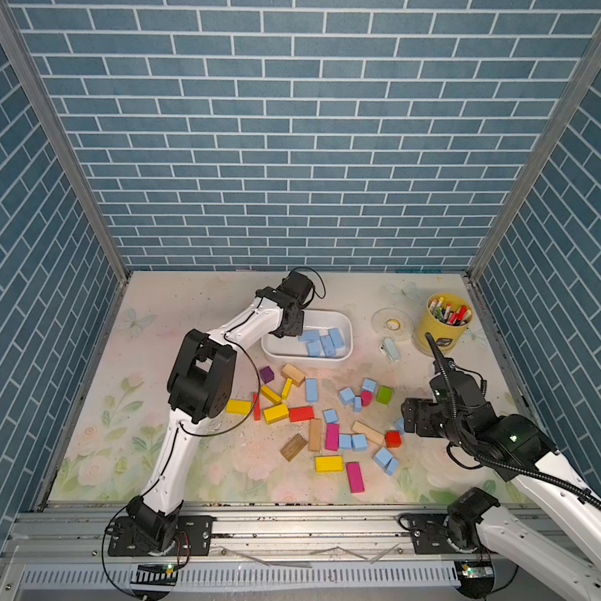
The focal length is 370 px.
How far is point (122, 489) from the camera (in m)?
0.815
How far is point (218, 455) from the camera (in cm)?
86.2
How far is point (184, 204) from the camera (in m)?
1.066
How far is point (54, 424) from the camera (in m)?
0.902
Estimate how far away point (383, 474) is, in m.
0.836
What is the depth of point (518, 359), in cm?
106.0
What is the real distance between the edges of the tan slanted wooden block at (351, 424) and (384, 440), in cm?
8.4
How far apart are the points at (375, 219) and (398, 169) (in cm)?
16.5
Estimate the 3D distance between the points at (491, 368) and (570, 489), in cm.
59.6
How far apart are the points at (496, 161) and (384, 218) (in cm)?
31.5
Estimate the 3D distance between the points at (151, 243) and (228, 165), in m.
0.387
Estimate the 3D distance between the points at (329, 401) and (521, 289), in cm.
63.2
